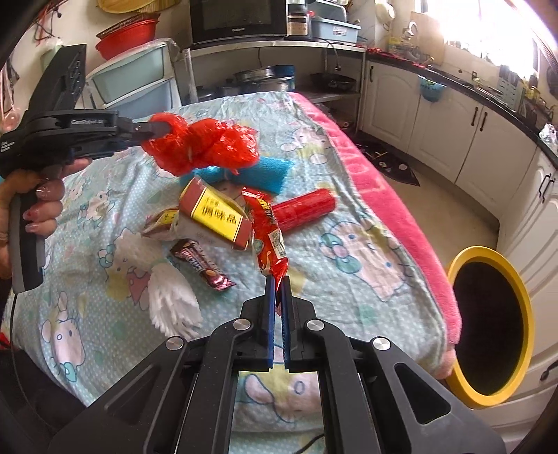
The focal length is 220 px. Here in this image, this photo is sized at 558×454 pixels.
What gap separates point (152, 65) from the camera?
0.54m

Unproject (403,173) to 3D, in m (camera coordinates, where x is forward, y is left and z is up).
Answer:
(1.227, -0.856, 0.376)

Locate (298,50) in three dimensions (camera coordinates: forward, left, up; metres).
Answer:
(1.124, -0.152, 1.272)

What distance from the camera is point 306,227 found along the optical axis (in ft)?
0.76

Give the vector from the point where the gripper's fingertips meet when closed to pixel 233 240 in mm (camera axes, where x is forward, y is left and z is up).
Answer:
(23, 32, 28)

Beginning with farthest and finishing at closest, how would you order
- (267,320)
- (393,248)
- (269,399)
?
1. (393,248)
2. (269,399)
3. (267,320)

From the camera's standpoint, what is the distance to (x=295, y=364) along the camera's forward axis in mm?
64

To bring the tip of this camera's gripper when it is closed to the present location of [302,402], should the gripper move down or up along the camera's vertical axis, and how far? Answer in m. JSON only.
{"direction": "down", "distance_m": 0.090}

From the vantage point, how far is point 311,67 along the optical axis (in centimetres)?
126.8

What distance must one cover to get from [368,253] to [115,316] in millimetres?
274

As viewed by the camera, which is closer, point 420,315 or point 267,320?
point 267,320

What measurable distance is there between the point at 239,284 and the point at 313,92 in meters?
1.37

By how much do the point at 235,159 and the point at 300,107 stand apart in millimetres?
435

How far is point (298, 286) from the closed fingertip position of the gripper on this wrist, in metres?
0.06

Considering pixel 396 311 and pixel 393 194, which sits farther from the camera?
pixel 393 194

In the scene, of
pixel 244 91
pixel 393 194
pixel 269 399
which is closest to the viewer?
pixel 269 399

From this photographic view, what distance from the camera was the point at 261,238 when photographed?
0.497 feet

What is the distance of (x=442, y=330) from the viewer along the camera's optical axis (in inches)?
5.41

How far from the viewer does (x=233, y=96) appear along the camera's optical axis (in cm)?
61.9

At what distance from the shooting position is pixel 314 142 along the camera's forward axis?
1.151 ft

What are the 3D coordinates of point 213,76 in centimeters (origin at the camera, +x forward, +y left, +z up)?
(96.9, 36.8, 88.6)

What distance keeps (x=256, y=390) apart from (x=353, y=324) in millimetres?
96

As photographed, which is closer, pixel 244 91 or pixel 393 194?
pixel 393 194

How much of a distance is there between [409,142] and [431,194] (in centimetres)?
39.0

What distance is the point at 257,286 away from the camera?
19.0 centimetres

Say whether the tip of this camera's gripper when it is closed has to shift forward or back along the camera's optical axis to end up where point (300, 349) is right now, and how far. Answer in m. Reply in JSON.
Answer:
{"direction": "back", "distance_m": 0.060}

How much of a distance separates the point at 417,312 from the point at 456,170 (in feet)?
4.52
